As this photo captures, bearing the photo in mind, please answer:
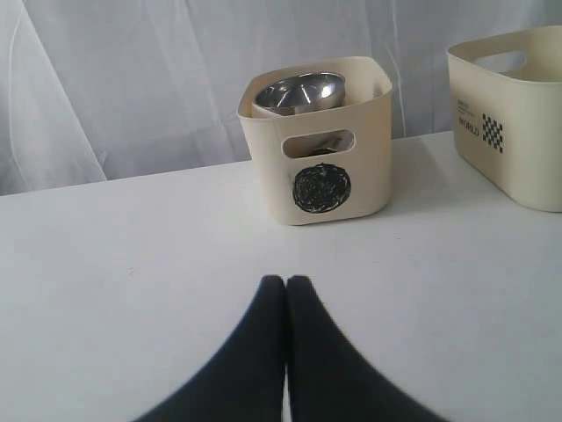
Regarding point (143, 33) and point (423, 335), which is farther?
point (143, 33)

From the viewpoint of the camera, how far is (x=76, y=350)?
40.2 cm

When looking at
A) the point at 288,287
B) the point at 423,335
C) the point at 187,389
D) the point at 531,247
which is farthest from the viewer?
the point at 531,247

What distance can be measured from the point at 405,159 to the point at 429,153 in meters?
0.039

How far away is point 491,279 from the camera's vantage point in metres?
0.387

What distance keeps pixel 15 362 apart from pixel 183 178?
39.0 centimetres

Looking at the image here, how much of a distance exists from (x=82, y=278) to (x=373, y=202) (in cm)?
35.2

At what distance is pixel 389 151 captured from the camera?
490mm

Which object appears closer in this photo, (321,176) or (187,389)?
(187,389)

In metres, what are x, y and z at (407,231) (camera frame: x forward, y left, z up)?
(0.477, -0.140, -0.044)

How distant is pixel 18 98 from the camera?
798 mm

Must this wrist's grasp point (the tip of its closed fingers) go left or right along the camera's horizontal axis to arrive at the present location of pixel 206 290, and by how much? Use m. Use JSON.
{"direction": "left", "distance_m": 0.077}

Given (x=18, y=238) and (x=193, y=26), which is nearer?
(x=18, y=238)

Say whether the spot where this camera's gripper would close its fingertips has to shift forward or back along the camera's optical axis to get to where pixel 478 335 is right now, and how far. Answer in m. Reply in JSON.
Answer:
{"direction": "forward", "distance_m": 0.215}

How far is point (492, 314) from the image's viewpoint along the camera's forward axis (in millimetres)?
351

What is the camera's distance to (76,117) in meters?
0.808

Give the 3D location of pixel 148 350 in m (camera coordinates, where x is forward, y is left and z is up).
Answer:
(0.385, 0.116, -0.140)

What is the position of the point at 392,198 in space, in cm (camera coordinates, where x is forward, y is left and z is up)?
(54.8, -14.3, -0.8)

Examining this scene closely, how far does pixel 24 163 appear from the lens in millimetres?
868

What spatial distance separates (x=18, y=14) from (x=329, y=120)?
1.983 feet

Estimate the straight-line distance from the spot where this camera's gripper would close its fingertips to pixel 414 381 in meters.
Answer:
0.234

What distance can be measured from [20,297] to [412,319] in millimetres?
431

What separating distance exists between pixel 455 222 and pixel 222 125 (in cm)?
46.4

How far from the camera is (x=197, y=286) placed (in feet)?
1.500

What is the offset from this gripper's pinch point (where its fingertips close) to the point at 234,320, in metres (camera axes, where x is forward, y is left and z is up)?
(0.280, 0.044, -0.087)

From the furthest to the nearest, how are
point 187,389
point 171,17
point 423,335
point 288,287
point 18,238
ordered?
point 171,17, point 18,238, point 423,335, point 288,287, point 187,389

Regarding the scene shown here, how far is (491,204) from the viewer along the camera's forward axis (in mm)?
494
